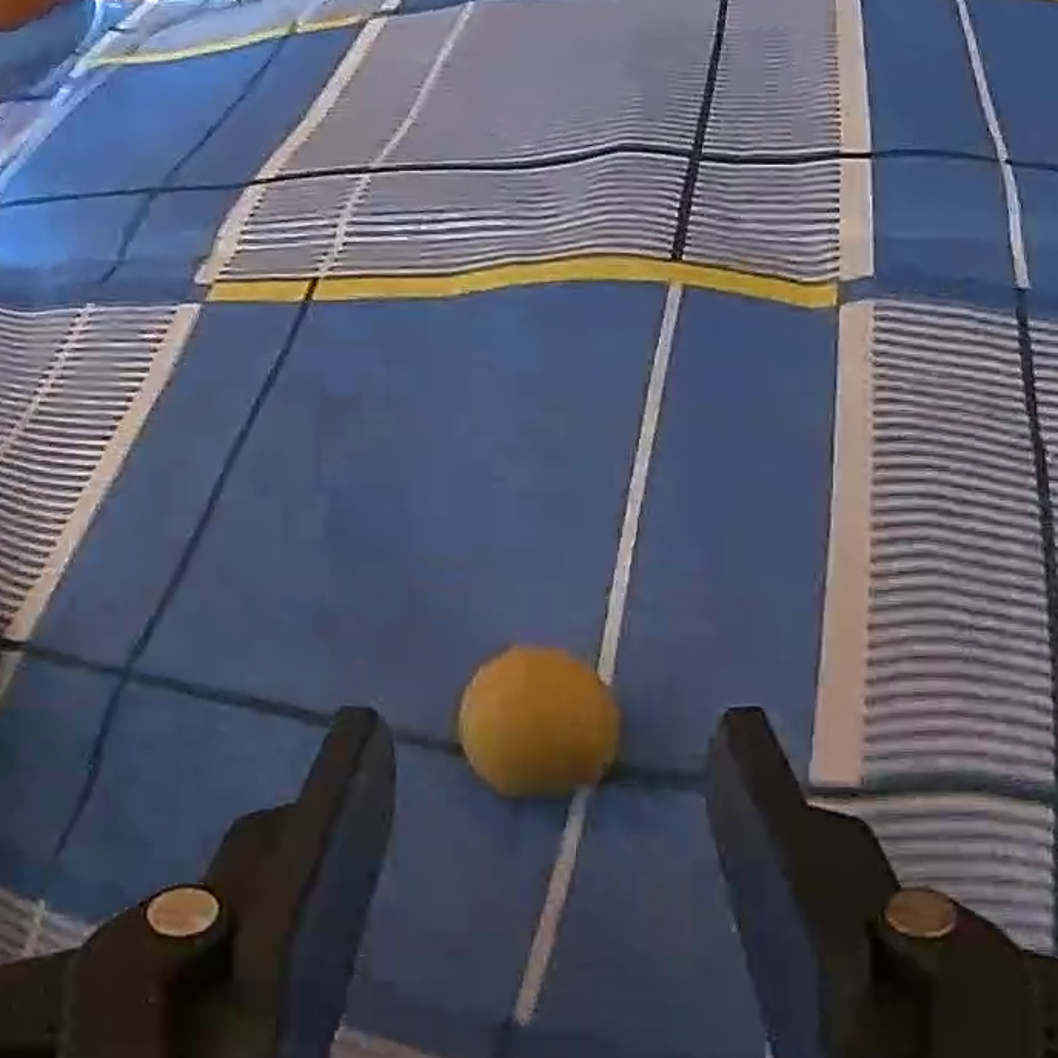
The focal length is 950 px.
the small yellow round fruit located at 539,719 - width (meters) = 0.025
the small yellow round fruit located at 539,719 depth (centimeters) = 13.7
